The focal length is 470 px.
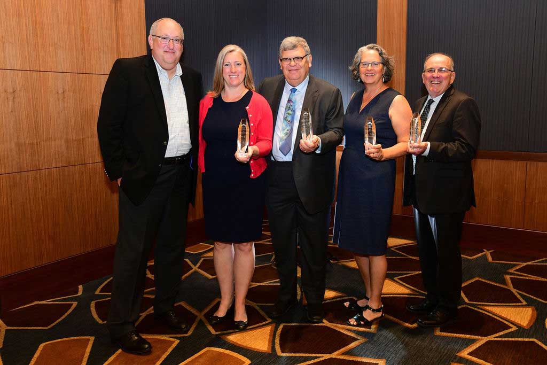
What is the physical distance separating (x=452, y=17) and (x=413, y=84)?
83cm

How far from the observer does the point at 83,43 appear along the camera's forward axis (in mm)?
4117

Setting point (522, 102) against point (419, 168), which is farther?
point (522, 102)

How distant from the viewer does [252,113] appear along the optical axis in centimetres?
274

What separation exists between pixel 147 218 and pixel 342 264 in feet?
7.13

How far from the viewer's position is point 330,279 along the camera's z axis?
3924 mm

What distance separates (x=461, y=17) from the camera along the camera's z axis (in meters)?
5.23

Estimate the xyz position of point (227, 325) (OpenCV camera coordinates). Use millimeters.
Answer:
(-300, 926, 3023)

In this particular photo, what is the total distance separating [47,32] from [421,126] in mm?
3059

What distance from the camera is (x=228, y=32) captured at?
19.0 feet

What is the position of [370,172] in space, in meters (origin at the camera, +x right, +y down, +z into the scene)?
(0.60, -0.06, 2.85)

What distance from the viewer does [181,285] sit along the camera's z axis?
378cm

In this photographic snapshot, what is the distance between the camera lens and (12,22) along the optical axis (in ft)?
11.7

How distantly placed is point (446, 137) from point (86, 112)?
10.1 feet

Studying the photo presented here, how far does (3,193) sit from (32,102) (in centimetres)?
77

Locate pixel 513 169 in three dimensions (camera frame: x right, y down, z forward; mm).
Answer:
(2626, -141, 5105)

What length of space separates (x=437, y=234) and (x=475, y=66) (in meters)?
3.06

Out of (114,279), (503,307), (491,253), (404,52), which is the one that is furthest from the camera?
(404,52)

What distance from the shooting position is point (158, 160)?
8.65 ft

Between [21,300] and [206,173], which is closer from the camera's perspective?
[206,173]

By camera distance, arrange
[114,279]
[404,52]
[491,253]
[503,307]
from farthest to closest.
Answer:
[404,52] → [491,253] → [503,307] → [114,279]

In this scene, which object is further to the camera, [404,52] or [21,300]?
[404,52]

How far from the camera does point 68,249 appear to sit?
4.14 m
